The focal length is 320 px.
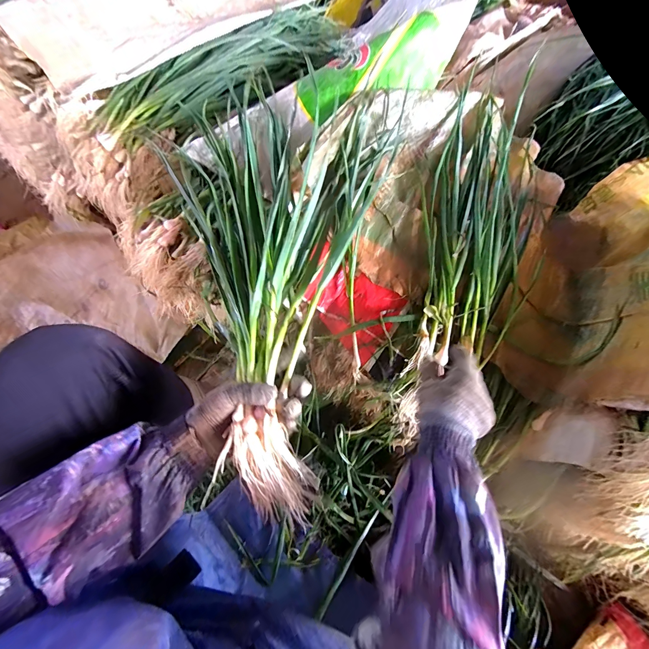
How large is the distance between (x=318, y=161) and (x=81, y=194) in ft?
1.94

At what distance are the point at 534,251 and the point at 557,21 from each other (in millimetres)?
1040

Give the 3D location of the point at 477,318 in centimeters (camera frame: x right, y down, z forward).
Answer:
(23.5, -0.9, 48.7)

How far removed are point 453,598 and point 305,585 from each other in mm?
333

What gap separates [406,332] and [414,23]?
0.56 m

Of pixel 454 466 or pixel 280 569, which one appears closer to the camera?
pixel 454 466

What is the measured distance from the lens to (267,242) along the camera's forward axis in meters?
0.42

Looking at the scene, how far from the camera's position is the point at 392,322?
0.49m

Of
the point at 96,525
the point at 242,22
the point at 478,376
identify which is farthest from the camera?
the point at 242,22

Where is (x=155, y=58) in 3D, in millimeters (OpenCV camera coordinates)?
(-303, -479, 569)

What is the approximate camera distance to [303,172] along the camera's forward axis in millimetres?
470

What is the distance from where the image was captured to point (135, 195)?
2.087ft

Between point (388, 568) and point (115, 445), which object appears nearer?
point (388, 568)

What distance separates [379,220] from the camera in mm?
526

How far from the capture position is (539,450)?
0.49 metres

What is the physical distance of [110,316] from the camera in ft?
2.66

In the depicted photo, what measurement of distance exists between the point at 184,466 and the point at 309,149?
1.478 ft

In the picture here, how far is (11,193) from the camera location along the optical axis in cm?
105.5

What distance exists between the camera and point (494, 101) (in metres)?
0.63

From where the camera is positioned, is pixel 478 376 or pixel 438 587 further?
pixel 478 376

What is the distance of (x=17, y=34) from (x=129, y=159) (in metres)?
0.25

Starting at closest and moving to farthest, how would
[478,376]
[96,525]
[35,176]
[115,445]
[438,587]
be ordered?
1. [438,587]
2. [96,525]
3. [115,445]
4. [478,376]
5. [35,176]

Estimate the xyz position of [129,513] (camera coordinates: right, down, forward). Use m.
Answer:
(-0.180, 0.175, 0.293)
